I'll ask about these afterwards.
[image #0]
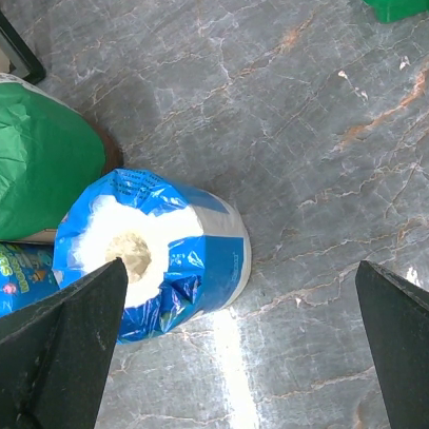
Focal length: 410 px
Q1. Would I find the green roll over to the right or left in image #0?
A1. left

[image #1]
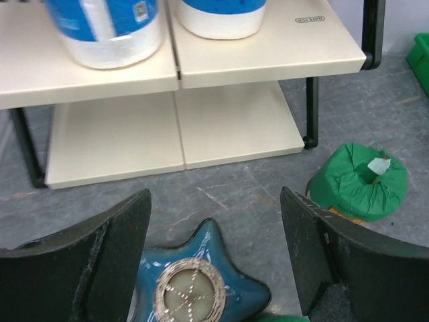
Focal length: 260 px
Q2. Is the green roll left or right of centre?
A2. right

